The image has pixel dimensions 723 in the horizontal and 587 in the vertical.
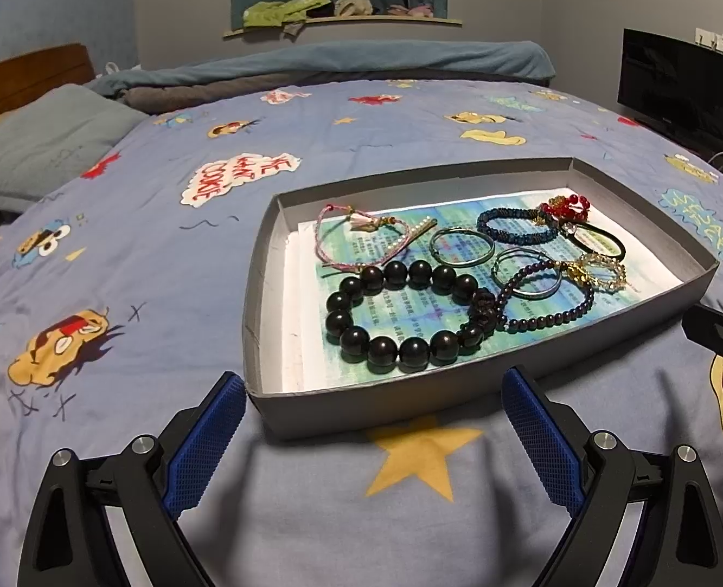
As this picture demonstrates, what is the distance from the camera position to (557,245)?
21.7cm

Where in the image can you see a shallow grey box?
(262, 303)

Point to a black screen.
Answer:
[679, 86]

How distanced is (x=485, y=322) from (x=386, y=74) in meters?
1.121

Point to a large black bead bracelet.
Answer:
[408, 314]

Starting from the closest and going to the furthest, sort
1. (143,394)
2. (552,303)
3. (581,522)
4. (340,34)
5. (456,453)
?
(581,522) → (456,453) → (143,394) → (552,303) → (340,34)

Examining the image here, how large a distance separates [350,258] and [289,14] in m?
2.201

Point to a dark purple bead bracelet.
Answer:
(549, 298)

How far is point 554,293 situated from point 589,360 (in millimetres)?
54

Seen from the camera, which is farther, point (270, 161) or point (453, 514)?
point (270, 161)

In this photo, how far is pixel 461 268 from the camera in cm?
20.8

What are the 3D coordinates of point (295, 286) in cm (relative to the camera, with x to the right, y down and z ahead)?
(-4.2, -0.4, 21.1)

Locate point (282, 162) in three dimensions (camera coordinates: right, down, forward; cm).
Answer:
(-10.0, -16.4, 39.1)

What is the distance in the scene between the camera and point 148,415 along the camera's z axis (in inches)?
5.36

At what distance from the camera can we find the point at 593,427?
119mm

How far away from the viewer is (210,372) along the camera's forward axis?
0.163 meters

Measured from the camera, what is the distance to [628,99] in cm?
104.7

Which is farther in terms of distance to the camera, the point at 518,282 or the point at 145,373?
the point at 518,282

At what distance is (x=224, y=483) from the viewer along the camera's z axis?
0.382ft

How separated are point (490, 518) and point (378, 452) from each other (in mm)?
55

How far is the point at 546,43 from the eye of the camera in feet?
5.409

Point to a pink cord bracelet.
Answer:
(359, 239)
